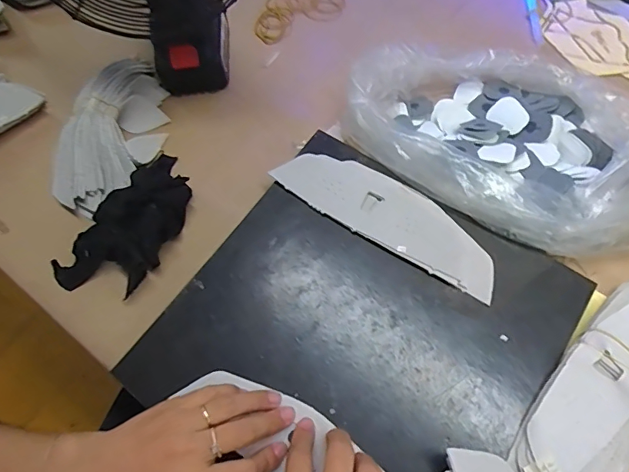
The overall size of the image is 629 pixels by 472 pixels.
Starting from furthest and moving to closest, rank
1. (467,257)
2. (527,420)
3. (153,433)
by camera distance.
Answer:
(467,257) → (527,420) → (153,433)

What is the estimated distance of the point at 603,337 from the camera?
14.52 inches

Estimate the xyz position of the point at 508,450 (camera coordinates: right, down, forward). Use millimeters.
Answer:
(146, 161, 347)

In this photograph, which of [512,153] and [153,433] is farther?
[512,153]

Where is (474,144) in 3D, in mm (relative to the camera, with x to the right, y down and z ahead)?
(161, -92, 463)

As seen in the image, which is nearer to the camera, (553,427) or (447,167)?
(553,427)

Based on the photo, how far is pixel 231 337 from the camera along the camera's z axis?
0.396 metres

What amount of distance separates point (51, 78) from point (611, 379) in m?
0.698

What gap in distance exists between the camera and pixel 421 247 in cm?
41.4

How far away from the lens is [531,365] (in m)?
0.374

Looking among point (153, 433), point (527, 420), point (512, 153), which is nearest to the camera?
point (153, 433)

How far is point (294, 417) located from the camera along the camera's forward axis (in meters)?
0.363

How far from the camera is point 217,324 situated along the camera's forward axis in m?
0.403

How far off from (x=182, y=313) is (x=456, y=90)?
37.8cm

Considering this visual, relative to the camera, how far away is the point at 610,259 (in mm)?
426

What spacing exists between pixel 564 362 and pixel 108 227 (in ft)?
1.344

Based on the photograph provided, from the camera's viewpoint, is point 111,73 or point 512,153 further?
point 111,73

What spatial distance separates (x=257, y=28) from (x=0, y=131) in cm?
32.3

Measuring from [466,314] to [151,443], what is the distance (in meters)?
0.263

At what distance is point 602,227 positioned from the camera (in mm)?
400

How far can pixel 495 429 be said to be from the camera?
1.165 feet

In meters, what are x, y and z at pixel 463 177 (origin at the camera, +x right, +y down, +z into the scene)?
(0.133, -0.052, 0.414)

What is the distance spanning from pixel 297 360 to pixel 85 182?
282 mm
